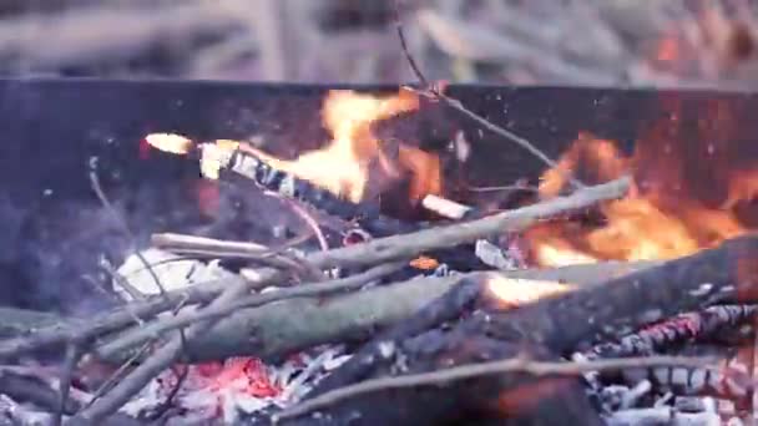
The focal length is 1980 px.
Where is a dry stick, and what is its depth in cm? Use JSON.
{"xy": [373, 312], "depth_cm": 125.1}
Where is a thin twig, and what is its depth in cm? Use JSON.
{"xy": [481, 371], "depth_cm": 117.2}
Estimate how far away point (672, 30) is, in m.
1.221
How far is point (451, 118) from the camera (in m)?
1.306
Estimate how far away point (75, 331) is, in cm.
124.9
